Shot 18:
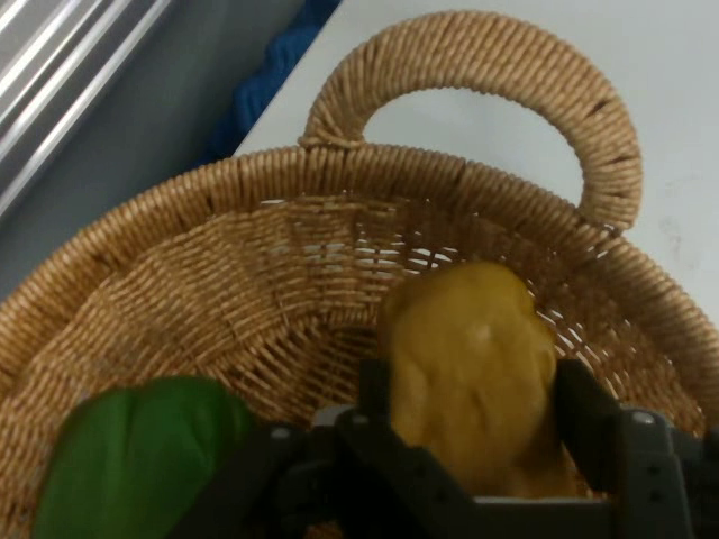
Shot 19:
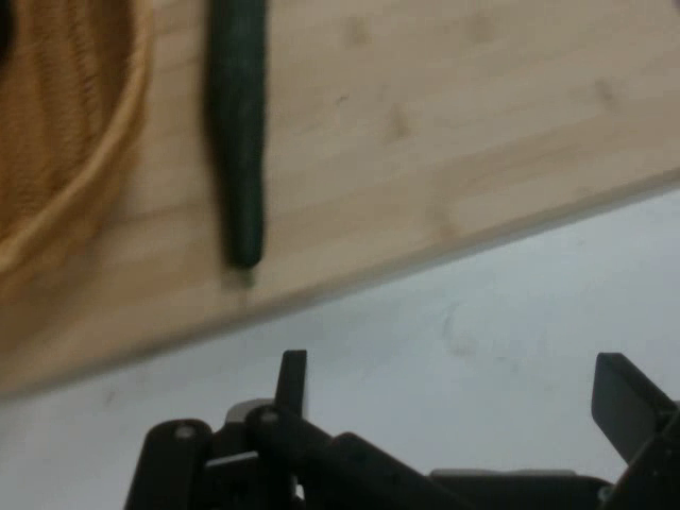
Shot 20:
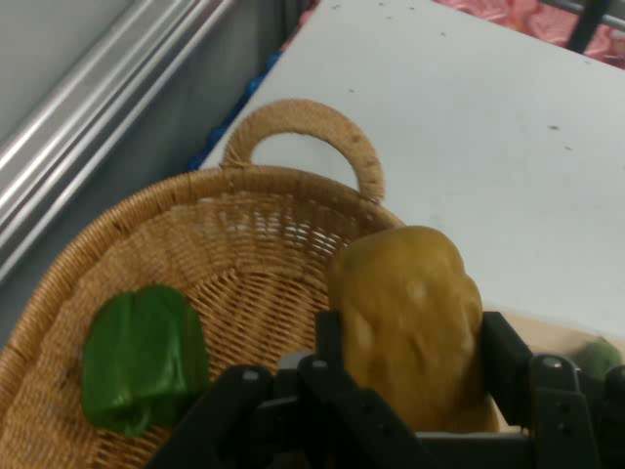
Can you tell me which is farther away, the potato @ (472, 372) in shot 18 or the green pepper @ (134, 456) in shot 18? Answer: The green pepper, I'd say.
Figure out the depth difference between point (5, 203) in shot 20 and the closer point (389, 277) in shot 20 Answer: Point (5, 203) in shot 20 sits 10.6 in further back.
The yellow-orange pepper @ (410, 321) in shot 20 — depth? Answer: Somewhere near 6.4 in.
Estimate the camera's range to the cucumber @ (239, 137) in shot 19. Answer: Roughly 14.1 in from the viewpoint.
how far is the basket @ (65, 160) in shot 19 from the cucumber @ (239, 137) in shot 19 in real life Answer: Close to 3.9 in.
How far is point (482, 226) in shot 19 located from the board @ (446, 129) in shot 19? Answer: Looks like 2.5 in.
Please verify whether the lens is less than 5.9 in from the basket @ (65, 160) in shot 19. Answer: no
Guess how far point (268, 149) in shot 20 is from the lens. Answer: 19.8 in or so.
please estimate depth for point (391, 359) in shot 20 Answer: I'd say 6.3 in.
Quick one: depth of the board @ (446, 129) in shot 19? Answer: About 14.9 in from the camera.
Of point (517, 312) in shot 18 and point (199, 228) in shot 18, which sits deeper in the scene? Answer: The farther one is point (199, 228) in shot 18.
